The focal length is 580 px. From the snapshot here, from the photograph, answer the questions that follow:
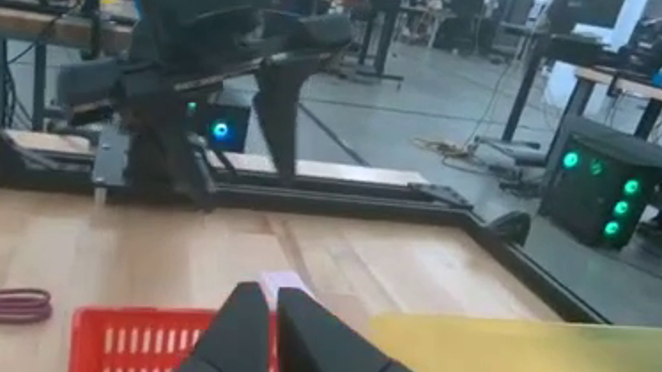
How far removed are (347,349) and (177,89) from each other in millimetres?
278

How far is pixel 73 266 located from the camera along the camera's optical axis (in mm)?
435

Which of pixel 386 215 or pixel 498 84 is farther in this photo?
pixel 498 84

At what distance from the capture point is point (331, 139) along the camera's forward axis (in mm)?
3736

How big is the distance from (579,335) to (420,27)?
4712mm

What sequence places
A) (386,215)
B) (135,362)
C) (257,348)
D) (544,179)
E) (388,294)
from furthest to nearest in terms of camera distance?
(544,179) → (386,215) → (388,294) → (135,362) → (257,348)

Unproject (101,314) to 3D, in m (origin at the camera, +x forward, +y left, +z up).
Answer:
(0.297, 0.125, -0.070)

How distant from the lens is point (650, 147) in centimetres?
328.7

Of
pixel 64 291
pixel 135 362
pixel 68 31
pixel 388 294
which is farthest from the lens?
pixel 68 31

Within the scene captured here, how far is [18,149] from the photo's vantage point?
0.539 metres

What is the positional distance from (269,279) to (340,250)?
0.111 meters

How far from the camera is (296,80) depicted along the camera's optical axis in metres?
0.365

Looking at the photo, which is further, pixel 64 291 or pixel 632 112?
pixel 632 112

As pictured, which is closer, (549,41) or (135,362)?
(135,362)

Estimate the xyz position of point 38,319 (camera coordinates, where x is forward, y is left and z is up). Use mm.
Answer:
(361, 198, -90)

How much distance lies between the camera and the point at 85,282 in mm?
418

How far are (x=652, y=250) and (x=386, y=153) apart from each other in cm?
153.6

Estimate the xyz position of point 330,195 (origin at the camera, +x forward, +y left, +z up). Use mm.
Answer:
(683, 4, -12)

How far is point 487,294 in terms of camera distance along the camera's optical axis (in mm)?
567

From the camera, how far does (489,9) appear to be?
4.784m

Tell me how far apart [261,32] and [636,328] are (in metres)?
0.312

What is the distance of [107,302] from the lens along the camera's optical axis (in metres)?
0.403

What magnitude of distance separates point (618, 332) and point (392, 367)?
384mm
